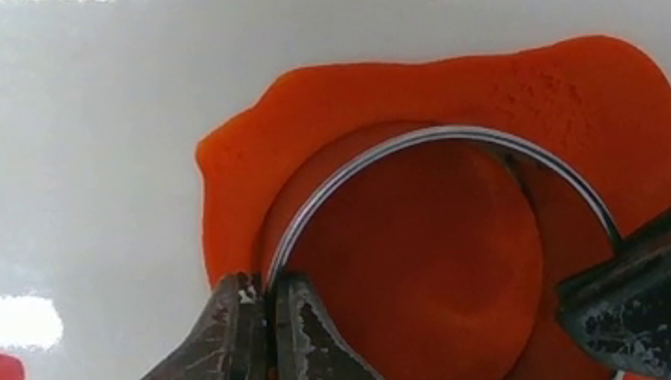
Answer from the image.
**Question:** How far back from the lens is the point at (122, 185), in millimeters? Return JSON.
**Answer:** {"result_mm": 163}

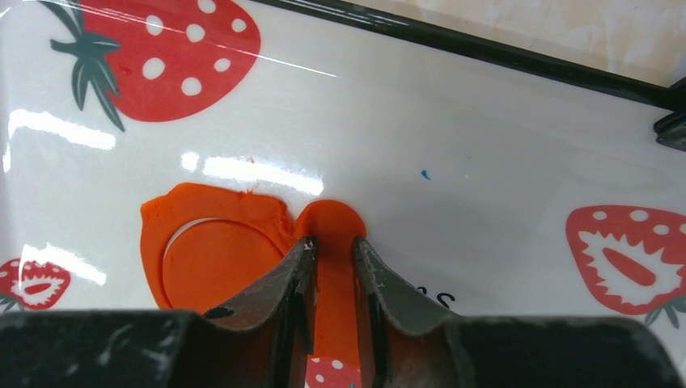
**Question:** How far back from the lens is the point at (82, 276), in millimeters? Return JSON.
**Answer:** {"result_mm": 173}

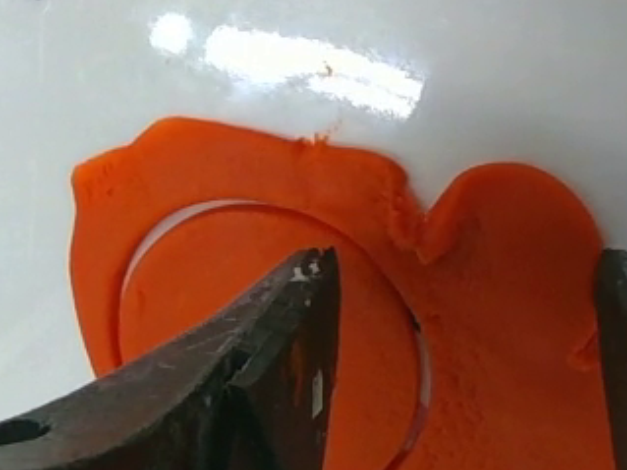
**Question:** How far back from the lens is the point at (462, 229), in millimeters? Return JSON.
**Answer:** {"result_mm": 149}

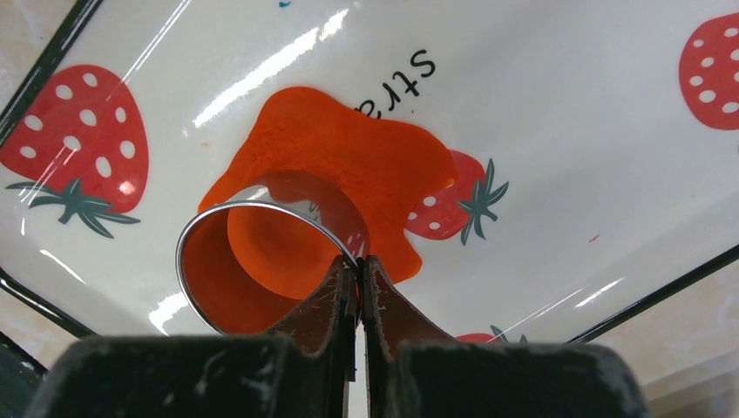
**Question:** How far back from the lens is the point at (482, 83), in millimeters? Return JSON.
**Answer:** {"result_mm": 159}

